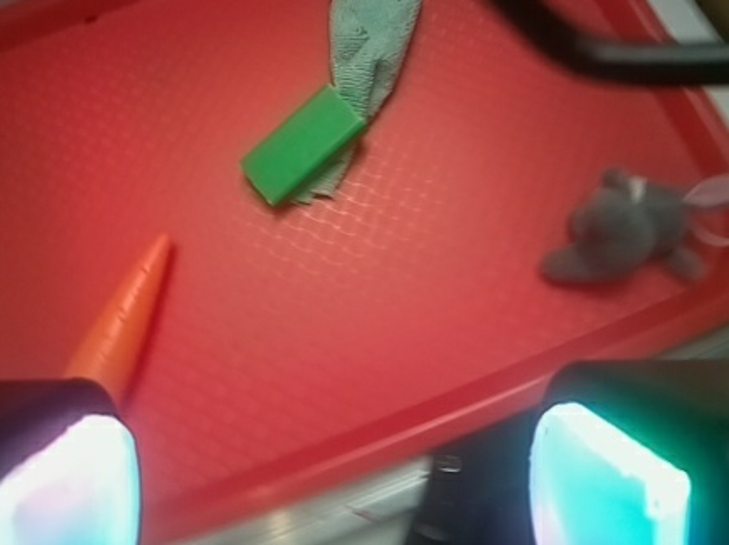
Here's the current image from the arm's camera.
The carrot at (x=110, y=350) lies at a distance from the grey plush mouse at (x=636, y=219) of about 25.4 centimeters.
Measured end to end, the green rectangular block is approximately 6.3 centimeters.
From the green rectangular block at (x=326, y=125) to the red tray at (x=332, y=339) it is 10.7 centimeters.
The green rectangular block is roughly 3.0 centimeters across.
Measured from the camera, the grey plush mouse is 25.0 centimeters away.
